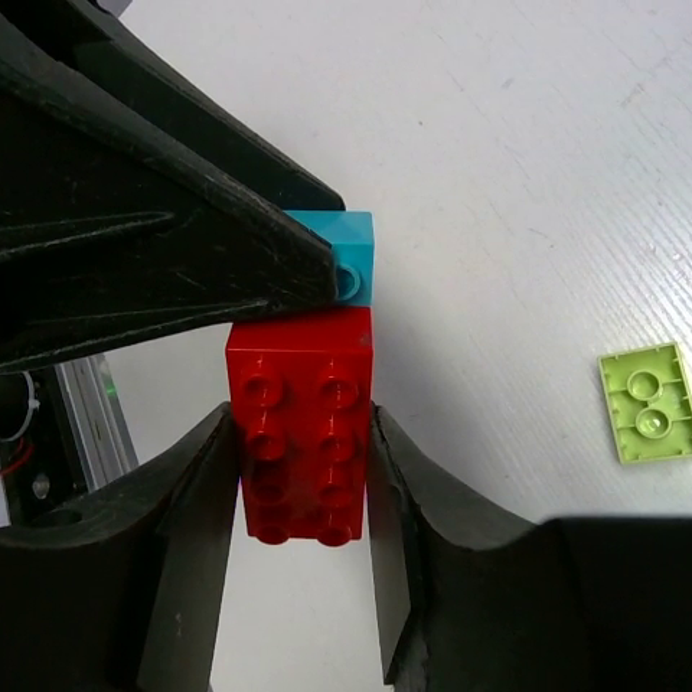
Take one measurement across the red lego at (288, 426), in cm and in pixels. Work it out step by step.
Physical size ≈ 3.0 cm
Edge pixels: (238, 426), (368, 426)
Size in the image = 368 - 238 = 130 px
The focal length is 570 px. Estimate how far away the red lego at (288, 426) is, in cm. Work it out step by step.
Depth = focal length · physical size / size in the image = 570 · 3.0 / 130 = 13.2 cm
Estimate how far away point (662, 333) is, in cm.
25.5
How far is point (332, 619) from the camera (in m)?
0.319
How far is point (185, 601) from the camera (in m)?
0.088
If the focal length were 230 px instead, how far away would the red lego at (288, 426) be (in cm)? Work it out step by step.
Depth = focal length · physical size / size in the image = 230 · 3.0 / 130 = 5.3 cm
